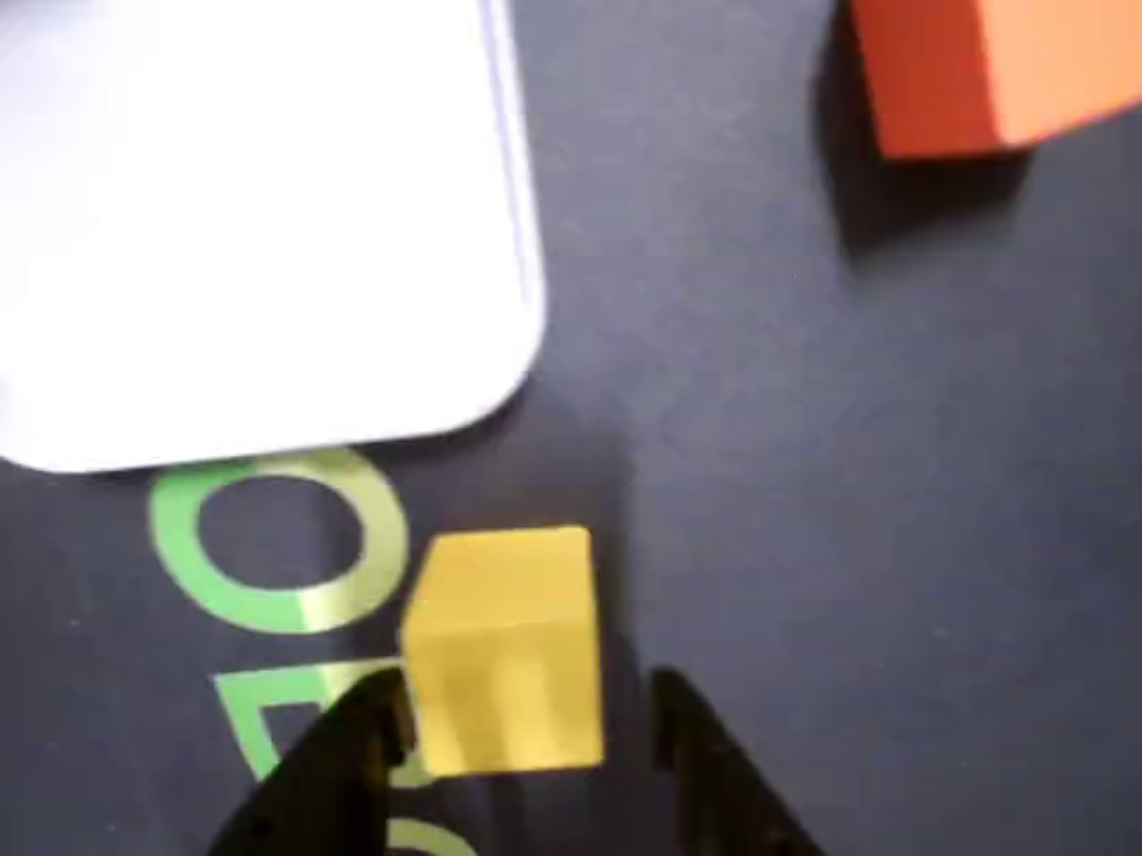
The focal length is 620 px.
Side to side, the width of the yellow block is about 22 mm.
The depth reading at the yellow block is 70 mm.
